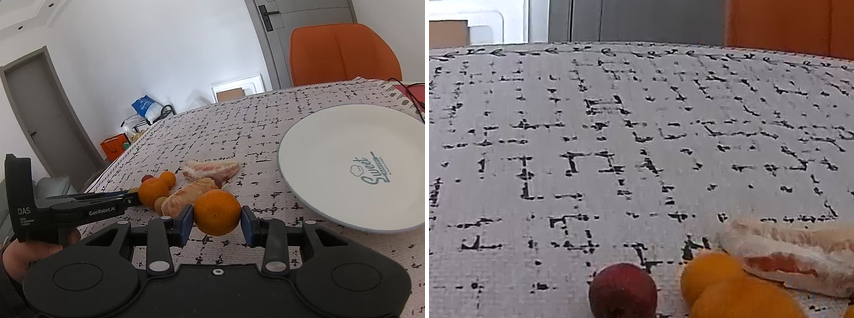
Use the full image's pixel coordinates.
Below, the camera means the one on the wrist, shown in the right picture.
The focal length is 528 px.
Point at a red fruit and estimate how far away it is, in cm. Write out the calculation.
Pixel: (622, 294)
Edges: (588, 292), (658, 297)
Span in pixels = sqrt((658 - 588)^2 + (297 - 292)^2) = 70 px
True span: about 2.4 cm
Distance = focal length * true span / span in pixels = 528 * 2.4 / 70 = 18.1 cm
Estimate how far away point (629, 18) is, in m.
1.599
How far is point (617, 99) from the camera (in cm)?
34.7
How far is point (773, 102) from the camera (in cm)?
37.0
